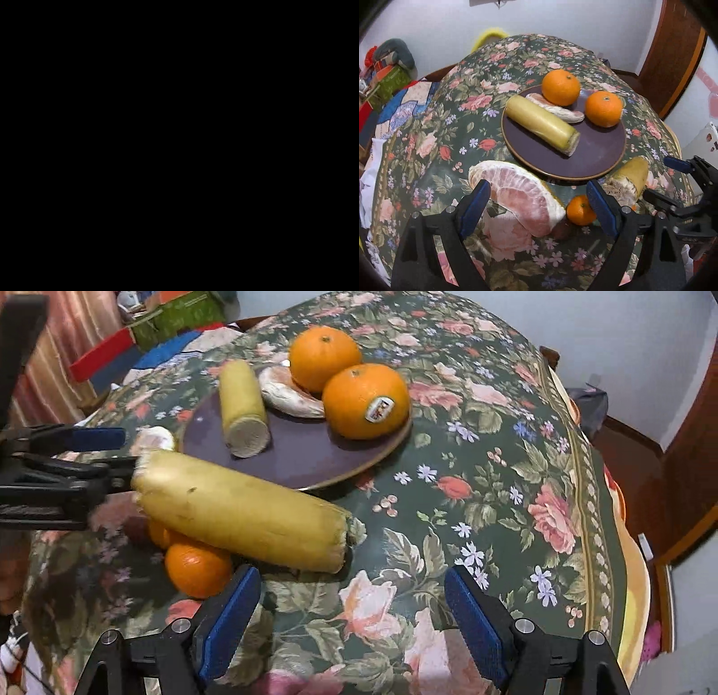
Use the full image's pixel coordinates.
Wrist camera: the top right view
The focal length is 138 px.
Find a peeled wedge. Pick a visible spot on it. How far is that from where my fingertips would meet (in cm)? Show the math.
Where the fingertips would meet: at (538, 180), depth ≈ 13.1 cm
Peeled wedge: at (556, 108), depth ≈ 19.5 cm
Forward = object depth - fingertip depth = 19.5 - 13.1 = 6.4 cm
Right of the fingertips ≈ 2.6 cm
Down from the fingertips ≈ -8.6 cm
Distance = sqrt(forward^2 + right^2 + down^2) = sqrt(6.4^2 + 2.6^2 + (-8.6)^2) = 11.0 cm
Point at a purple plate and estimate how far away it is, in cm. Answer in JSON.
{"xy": [595, 152], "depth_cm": 18.4}
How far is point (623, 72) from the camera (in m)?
1.649
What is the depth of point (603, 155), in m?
0.176
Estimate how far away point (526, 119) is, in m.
0.174
